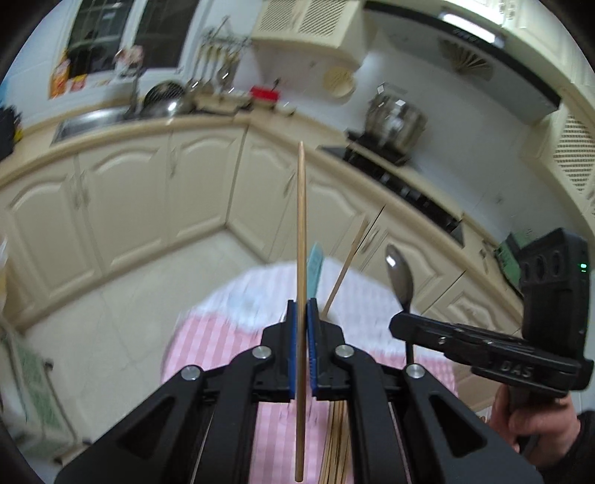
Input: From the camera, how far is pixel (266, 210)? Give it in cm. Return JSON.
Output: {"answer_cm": 121.7}
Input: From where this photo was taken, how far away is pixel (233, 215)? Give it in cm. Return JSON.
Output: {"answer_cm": 141.6}
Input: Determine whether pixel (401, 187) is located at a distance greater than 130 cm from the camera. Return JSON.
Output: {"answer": false}
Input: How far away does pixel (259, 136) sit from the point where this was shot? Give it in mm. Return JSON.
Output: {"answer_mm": 1046}
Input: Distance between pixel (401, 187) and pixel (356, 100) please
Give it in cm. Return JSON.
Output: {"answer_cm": 77.1}
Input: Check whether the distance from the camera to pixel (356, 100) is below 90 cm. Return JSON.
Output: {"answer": false}
